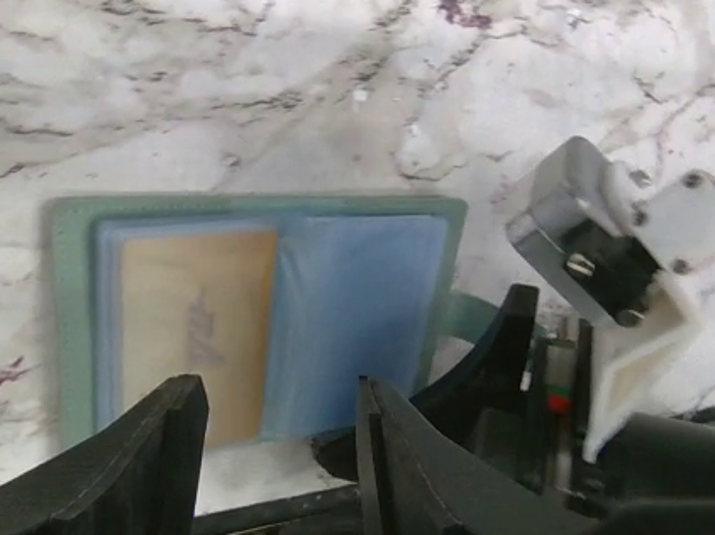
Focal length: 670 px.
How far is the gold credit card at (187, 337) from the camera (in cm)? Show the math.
Physical span ≈ 5.4 cm
Opposite edges: (121, 337), (266, 337)
Span in pixels = 266 - 121 = 145 px
Distance = focal length · physical span / span in pixels = 670 · 5.4 / 145 = 25.0 cm
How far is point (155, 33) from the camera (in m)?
0.196
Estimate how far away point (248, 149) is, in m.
0.224
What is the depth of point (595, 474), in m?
0.180
